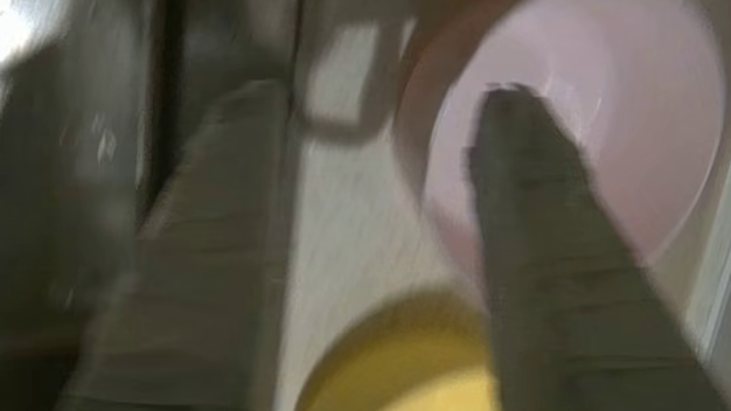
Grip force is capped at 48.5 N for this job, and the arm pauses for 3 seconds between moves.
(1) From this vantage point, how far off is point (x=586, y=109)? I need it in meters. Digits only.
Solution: 0.306
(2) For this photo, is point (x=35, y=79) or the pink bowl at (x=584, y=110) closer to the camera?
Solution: pink bowl at (x=584, y=110)
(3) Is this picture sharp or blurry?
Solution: Blurry and rather dim
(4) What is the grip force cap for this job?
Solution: The grip force is capped at 48.5 N.
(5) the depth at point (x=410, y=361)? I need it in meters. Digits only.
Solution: 0.318
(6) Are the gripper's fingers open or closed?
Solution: The gripper is open, with a wide gap between its two fingers.
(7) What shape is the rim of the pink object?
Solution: The rim of the pink object is round.
